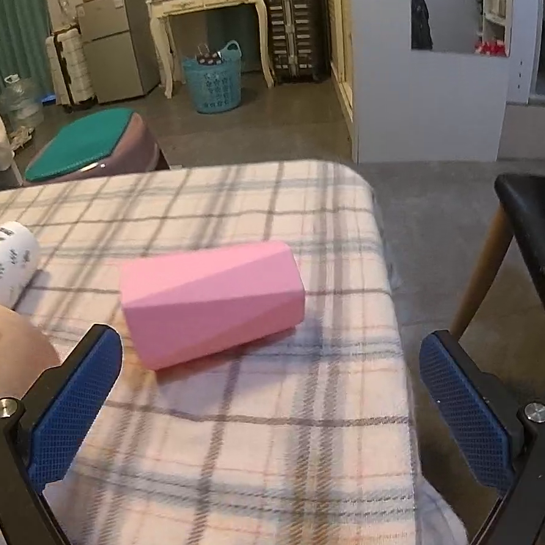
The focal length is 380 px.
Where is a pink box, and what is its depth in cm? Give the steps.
Position in the image: (196, 304)
Edge pixels: (126, 320), (298, 270)
Size in pixels = sqrt((298 - 126)**2 + (320 - 270)**2) = 179 px
Actual size ~ 9.4 cm
Distance = focal length * actual size / size in pixels = 380 * 9.4 / 179 = 20.0 cm
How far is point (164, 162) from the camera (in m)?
0.834
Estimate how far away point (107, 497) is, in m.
0.142
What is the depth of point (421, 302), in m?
0.876
